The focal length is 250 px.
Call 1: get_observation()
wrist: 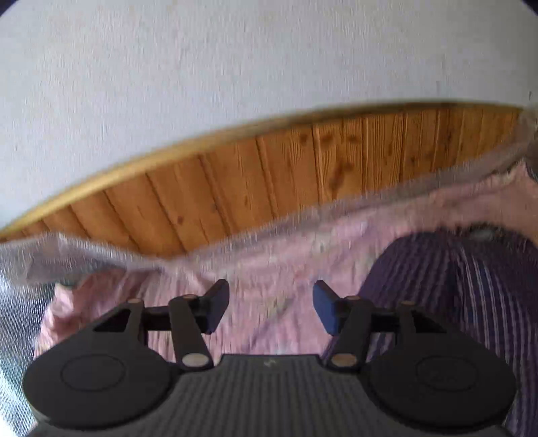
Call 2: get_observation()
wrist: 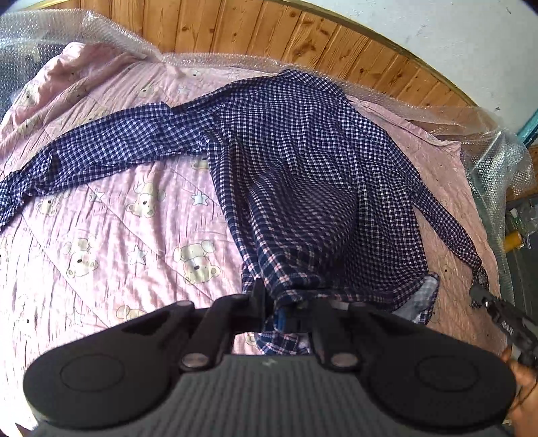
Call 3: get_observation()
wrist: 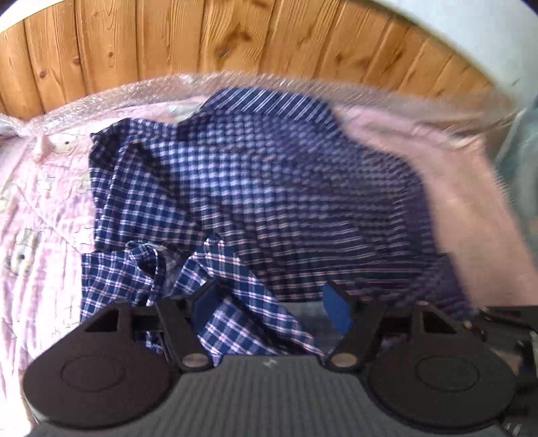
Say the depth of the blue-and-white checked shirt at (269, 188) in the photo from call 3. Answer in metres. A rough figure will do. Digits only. 0.23
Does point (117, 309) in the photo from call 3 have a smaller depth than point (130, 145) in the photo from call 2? Yes
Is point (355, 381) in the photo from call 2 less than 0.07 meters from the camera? Yes
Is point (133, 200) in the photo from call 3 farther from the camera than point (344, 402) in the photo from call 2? Yes
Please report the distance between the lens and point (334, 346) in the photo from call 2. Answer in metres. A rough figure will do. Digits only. 0.06
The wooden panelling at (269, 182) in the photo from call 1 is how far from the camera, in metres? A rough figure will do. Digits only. 0.39
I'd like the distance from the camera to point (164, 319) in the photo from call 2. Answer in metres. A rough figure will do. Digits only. 0.08
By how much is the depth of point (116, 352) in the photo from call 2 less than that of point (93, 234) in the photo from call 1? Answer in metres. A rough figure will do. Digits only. 0.33
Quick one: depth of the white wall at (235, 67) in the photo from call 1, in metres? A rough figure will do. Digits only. 0.28
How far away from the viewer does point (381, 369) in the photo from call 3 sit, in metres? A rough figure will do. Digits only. 0.05
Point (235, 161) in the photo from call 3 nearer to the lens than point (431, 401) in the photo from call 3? No
